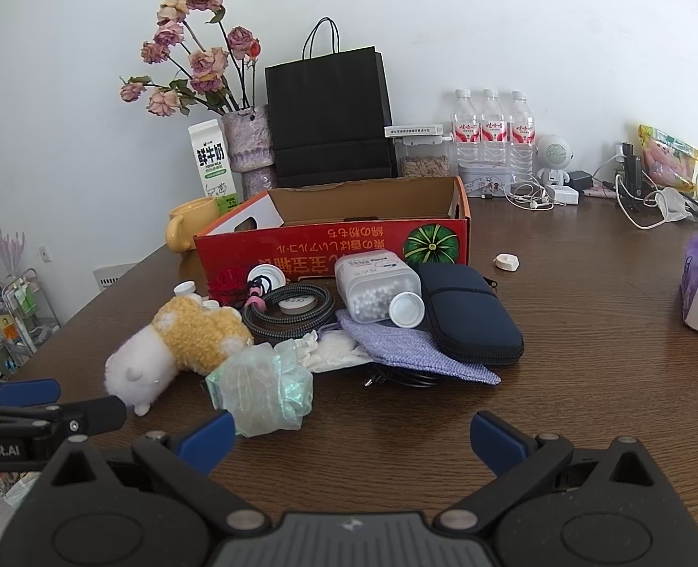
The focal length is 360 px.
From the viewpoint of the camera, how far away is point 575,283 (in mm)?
346

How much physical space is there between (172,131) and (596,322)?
1.071 metres

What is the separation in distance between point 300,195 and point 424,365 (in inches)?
17.87

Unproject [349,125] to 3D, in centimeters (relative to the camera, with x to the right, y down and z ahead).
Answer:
(0.1, -32.6, 69.5)

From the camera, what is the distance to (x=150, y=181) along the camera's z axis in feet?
3.222

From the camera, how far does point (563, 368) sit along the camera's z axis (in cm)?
23.6

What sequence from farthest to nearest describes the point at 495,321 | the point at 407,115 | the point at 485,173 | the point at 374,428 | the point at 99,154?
the point at 99,154 > the point at 407,115 > the point at 485,173 > the point at 495,321 > the point at 374,428

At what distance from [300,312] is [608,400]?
0.286 meters

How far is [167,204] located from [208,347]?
926 millimetres

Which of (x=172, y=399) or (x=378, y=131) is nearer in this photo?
(x=172, y=399)

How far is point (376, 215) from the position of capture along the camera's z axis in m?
0.588

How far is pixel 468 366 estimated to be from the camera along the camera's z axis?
0.767ft

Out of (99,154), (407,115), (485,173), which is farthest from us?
(99,154)

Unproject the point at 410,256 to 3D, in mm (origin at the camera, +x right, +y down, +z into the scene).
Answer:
(63, -29, 372)

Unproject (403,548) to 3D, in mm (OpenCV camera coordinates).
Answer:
(8, 40, 44)

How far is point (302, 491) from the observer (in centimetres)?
18.2

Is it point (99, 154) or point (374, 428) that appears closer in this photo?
point (374, 428)

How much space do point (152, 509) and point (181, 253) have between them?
61.4cm

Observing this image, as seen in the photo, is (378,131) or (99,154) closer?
(378,131)

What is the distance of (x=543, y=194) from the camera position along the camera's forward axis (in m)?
0.614

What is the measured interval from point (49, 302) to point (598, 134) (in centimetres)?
229.2

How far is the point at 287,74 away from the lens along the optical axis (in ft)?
2.223

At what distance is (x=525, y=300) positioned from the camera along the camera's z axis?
328mm
